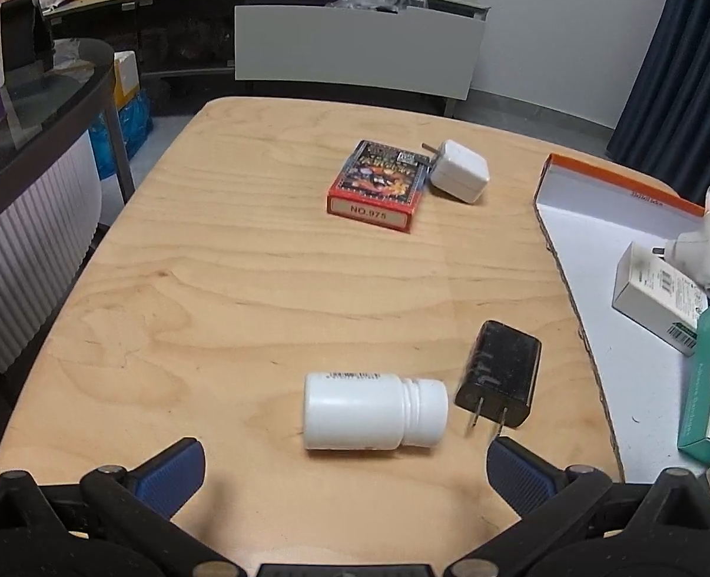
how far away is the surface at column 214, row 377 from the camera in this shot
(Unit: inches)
8.0 inches

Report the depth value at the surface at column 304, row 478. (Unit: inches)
6.8 inches

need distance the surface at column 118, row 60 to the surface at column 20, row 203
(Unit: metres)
0.865 metres

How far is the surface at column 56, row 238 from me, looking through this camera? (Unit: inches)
15.4 inches

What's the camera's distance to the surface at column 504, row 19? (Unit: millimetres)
1301 millimetres

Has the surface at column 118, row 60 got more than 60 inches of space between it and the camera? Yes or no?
no

